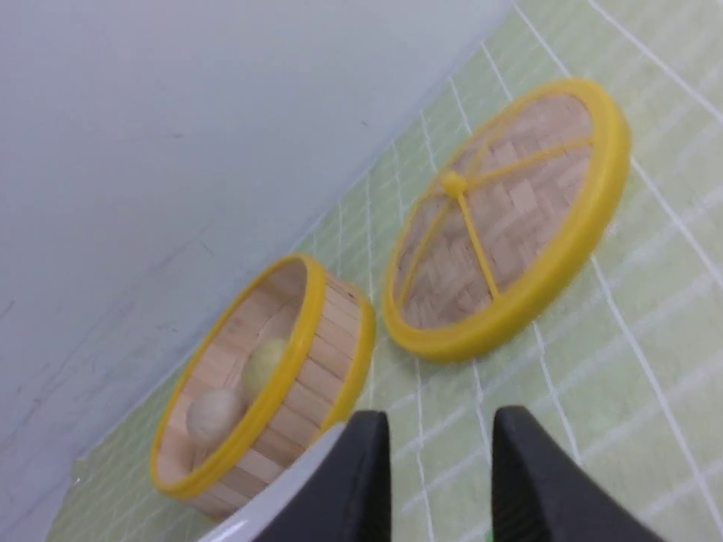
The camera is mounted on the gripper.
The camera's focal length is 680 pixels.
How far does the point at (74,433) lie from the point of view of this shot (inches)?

41.2 inches

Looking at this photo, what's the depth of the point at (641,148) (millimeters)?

404 millimeters

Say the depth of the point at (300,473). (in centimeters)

47.9 centimeters

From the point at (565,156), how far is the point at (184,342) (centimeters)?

67.3 centimeters

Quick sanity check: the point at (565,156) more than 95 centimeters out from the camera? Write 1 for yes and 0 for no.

0

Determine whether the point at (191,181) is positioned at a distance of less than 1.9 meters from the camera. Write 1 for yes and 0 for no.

1

